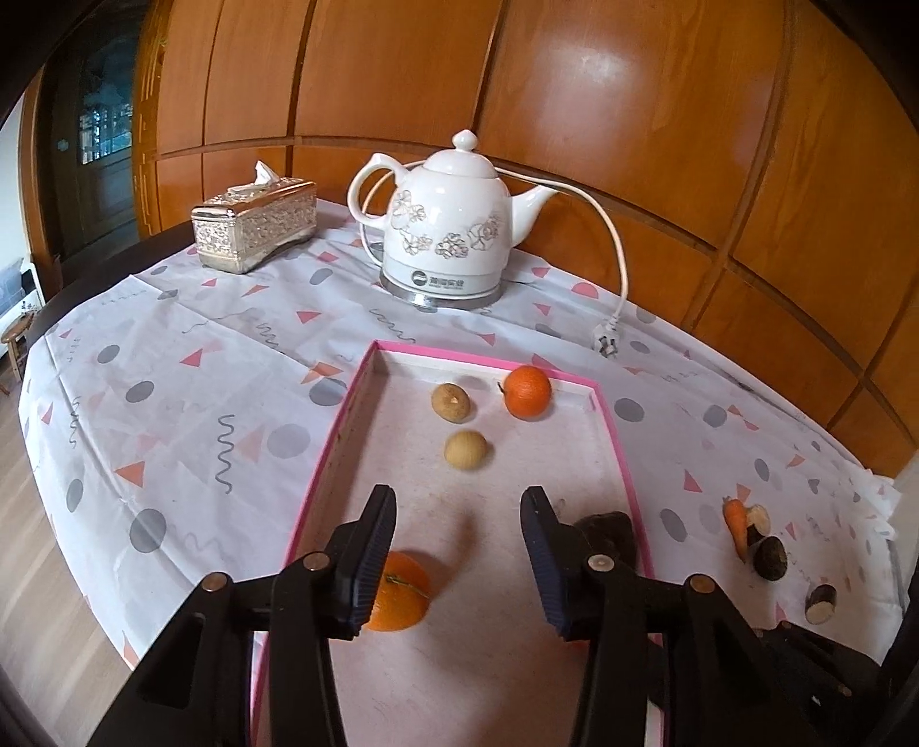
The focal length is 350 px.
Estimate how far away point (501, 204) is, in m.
0.324
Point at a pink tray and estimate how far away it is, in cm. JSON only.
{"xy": [483, 673], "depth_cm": 13.3}
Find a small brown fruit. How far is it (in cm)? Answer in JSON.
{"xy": [448, 400], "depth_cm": 23.9}
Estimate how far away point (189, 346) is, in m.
0.265
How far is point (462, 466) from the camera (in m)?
0.218
